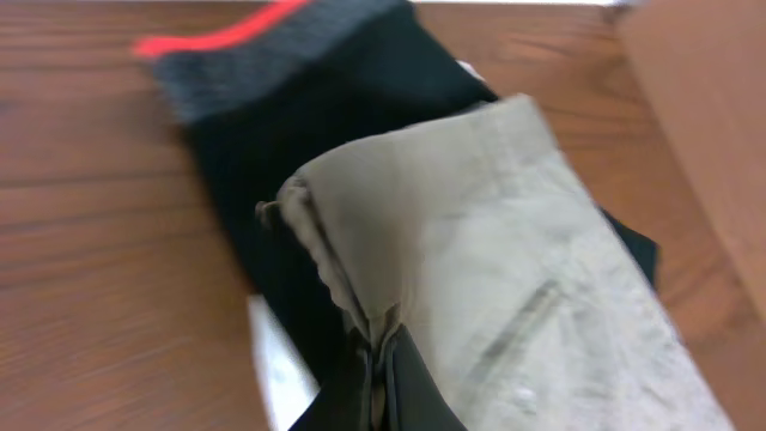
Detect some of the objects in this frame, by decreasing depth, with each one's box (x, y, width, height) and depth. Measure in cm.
black cloth: [602, 210, 57, 82]; 31.8 cm
black cloth: [154, 0, 343, 383]; 27.5 cm
white cloth: [249, 295, 69, 136]; 20.1 cm

